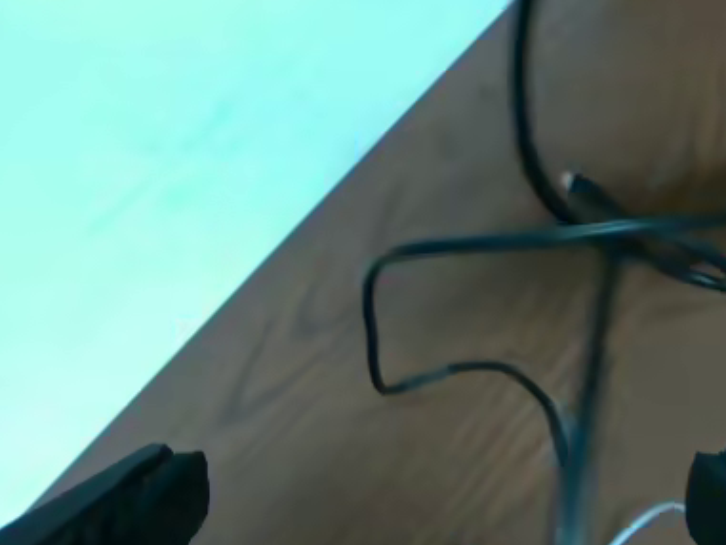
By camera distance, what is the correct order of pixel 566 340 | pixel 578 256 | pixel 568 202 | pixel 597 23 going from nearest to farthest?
pixel 566 340
pixel 578 256
pixel 568 202
pixel 597 23

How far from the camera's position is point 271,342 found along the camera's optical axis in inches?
21.94

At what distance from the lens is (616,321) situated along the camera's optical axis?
17.27 inches

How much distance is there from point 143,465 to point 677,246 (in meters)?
0.463

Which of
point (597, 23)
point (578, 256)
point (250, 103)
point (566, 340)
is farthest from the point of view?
point (597, 23)

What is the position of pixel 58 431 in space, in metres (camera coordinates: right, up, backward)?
(-0.242, -0.128, -0.538)

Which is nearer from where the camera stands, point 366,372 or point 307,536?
point 307,536

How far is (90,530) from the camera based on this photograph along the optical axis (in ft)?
0.248

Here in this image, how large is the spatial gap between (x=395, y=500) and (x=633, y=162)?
13.94 inches

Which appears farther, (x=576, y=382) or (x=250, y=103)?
(x=250, y=103)

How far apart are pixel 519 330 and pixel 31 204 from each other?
1.194 feet

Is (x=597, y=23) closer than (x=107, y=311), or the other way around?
(x=107, y=311)

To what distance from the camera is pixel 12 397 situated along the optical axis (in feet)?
1.655

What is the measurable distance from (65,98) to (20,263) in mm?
123

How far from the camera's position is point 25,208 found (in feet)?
1.540

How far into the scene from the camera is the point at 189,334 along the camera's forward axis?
1.964ft

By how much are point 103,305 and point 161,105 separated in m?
0.167

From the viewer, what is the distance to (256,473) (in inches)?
18.78

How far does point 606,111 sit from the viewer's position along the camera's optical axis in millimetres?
589

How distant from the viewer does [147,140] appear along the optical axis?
1.685ft

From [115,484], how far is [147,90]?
47.1 centimetres

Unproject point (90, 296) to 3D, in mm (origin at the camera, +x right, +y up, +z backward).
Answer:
(-212, -18, -522)

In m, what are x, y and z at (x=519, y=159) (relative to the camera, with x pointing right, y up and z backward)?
(0.154, 0.111, -0.591)
